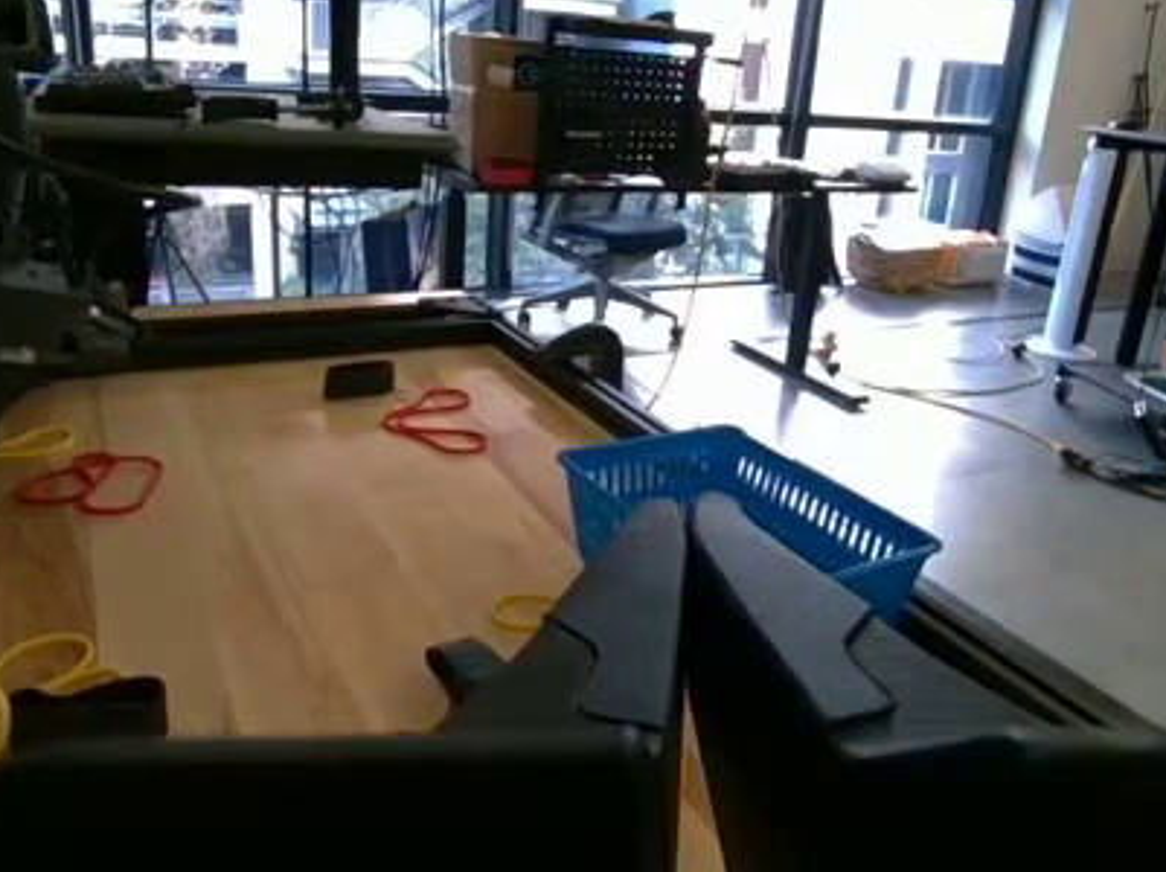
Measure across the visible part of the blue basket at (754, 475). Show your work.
Real size: about 17.0 cm
Edge pixels: (569, 478), (941, 547)
Size in the image = sqrt((941 - 569)^2 + (547 - 478)^2) = 378 px
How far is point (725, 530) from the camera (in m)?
0.093
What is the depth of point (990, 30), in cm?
439.6
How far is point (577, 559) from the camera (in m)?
0.481
